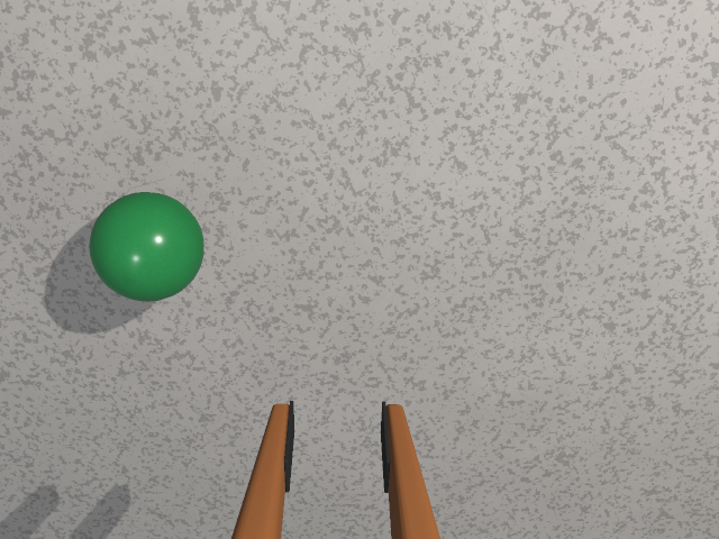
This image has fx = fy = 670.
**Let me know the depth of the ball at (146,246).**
About 224 millimeters

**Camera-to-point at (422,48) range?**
About 226 millimeters

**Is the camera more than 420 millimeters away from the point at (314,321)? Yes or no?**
No

